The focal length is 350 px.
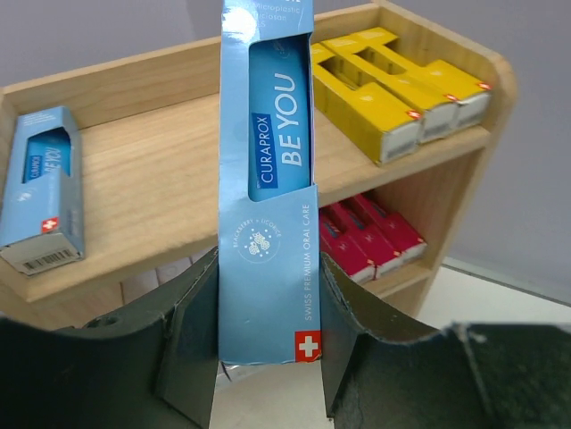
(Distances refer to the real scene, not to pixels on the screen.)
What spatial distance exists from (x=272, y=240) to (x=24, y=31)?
492mm

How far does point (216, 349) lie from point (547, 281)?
2.464 feet

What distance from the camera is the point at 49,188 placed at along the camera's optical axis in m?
0.235

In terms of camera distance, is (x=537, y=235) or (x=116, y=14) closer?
(x=116, y=14)

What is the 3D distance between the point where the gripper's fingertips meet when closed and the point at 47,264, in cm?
16.7

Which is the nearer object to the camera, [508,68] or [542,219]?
[508,68]

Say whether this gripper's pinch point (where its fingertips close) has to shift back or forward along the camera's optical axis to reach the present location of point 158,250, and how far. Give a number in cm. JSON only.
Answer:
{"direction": "forward", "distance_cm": 8.6}

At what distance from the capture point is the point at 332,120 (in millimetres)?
317

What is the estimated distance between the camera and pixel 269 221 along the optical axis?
0.125 m

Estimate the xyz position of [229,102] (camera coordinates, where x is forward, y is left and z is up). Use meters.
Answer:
(0.128, 0.020, 0.042)

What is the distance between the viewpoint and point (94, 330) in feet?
0.214

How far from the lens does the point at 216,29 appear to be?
0.582 metres

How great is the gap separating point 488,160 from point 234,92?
0.285 metres

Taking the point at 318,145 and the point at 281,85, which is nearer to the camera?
the point at 281,85

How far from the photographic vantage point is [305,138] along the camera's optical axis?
0.138 metres

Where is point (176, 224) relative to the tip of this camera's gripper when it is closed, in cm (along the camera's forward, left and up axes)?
(10.0, 7.1, 1.3)

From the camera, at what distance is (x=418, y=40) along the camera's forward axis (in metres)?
0.336

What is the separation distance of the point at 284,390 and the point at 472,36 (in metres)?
0.576

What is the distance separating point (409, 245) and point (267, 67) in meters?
0.356

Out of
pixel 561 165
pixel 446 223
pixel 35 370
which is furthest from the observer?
pixel 561 165

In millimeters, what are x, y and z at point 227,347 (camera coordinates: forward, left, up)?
(117, 19, -43)

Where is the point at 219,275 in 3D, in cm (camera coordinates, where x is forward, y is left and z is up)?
(12.9, 2.4, -2.1)

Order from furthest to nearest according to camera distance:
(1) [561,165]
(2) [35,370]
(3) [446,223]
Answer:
(1) [561,165] > (3) [446,223] > (2) [35,370]

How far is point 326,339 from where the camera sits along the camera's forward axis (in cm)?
11.8

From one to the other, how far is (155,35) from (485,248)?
0.690m

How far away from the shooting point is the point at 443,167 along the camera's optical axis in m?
0.361

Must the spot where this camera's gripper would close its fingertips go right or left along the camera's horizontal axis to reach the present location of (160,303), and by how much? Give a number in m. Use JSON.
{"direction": "left", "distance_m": 0.026}
